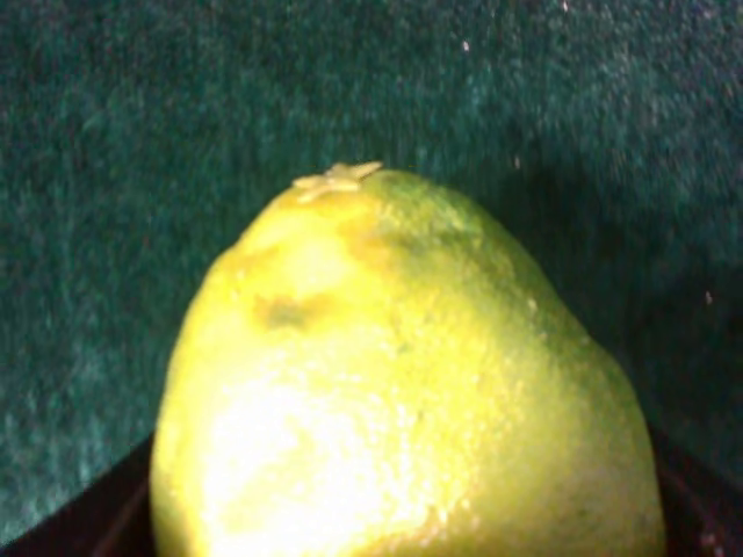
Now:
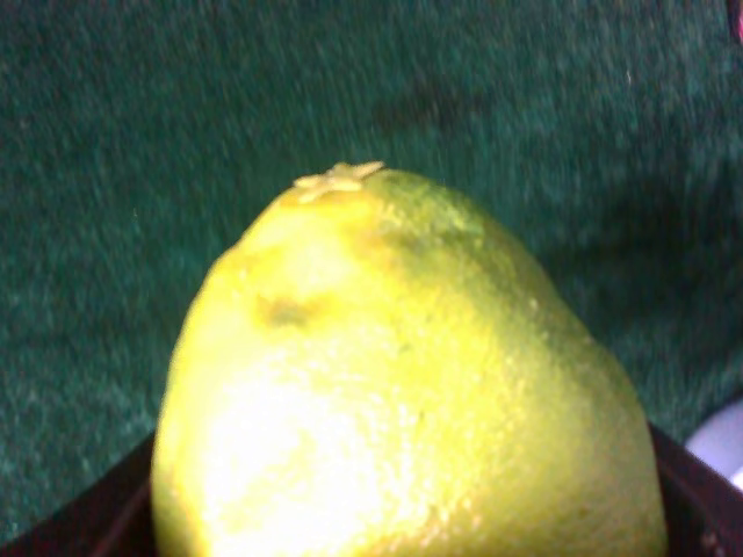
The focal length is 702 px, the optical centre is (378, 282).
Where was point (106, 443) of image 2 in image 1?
out of view
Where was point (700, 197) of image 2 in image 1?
out of view
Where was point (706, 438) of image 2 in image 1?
out of view
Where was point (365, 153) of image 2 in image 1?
hidden
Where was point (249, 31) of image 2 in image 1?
hidden
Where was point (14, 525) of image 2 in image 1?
out of view
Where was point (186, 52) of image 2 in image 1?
hidden
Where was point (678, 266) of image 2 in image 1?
out of view
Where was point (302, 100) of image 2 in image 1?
hidden
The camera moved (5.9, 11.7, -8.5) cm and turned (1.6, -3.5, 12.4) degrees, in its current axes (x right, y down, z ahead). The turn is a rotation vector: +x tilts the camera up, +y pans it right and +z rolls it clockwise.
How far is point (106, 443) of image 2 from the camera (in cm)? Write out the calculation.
Same point in image 1: out of view, so can't triangulate
Depth ≈ 32.8 cm
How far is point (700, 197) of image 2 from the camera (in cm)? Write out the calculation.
Same point in image 1: out of view, so can't triangulate
Depth ≈ 28.3 cm
